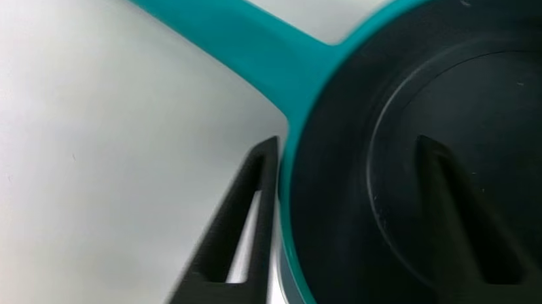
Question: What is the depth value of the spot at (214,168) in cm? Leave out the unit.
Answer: 17.2

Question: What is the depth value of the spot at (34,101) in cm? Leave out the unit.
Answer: 16.3

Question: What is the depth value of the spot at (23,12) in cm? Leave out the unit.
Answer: 15.9

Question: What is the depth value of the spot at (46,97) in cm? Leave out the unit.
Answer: 16.3

